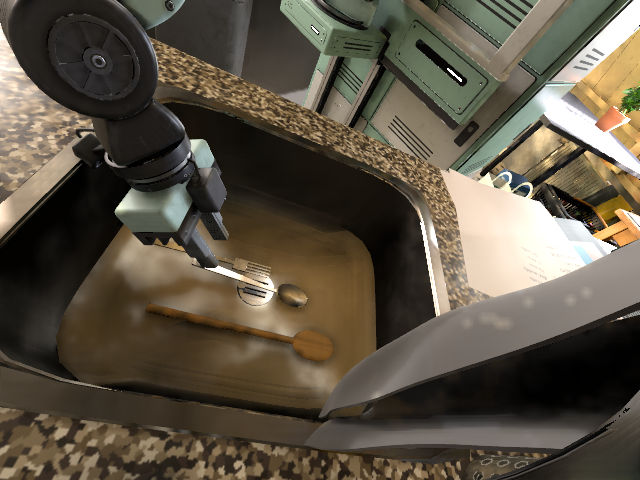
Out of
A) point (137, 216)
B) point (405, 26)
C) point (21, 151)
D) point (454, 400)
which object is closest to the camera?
point (454, 400)

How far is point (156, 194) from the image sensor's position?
246mm

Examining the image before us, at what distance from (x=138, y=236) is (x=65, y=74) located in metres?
0.139

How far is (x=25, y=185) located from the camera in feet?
0.807

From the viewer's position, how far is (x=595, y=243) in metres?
0.672

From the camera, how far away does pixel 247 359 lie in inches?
15.29

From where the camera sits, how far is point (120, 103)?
189mm

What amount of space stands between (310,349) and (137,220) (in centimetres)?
29.3

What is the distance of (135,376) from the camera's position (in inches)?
12.91

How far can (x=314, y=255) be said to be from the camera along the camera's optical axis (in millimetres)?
532

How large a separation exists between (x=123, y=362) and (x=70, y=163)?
232 millimetres

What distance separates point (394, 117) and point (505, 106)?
26.2 cm

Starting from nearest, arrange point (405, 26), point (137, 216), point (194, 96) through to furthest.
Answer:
point (137, 216) < point (194, 96) < point (405, 26)

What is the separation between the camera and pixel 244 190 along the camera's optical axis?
0.521 meters

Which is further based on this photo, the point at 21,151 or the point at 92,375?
the point at 92,375

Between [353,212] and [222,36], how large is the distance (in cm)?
139.6

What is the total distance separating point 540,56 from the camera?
1.661ft

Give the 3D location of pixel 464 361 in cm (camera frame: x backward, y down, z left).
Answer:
(-8.7, 3.8, -4.6)

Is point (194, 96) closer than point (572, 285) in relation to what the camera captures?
No

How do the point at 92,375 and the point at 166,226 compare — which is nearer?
the point at 166,226

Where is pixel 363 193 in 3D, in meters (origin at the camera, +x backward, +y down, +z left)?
(-0.499, -0.084, -0.078)

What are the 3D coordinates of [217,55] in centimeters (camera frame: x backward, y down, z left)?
(-145.2, -96.8, 53.8)

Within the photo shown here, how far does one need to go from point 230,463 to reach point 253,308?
9.51 inches
